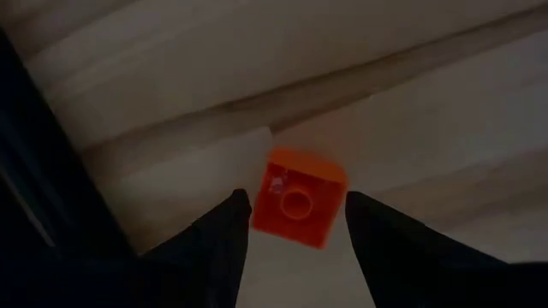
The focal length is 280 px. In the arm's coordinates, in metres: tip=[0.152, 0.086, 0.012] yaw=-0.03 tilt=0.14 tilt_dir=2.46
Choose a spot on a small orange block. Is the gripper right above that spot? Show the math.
Small orange block: pixel (298, 196)
Where the gripper would land: (301, 204)
Error right in the image ≈ -0.001 m
Error up in the image ≈ 0.007 m
Image right, in the arm's axes = (cos(yaw), sin(yaw)) = (cos(-0.03), sin(-0.03)) = (1.000, -0.030)
Image up, in the arm's axes = (-sin(yaw), cos(yaw)) = (0.030, 1.000)
Move = error right × image right + error up × image up = -0.001 × (1.000, -0.030) + 0.007 × (0.030, 1.000) = (-0.001, 0.007) m
Goal = tip + move = (0.152, 0.086) + (-0.001, 0.007) = (0.151, 0.093) m
Distance to move = √((-0.001)² + 0.007²) = 0.007 m
Lined up (within 0.02 m)? 0.007 < 0.02, so yes
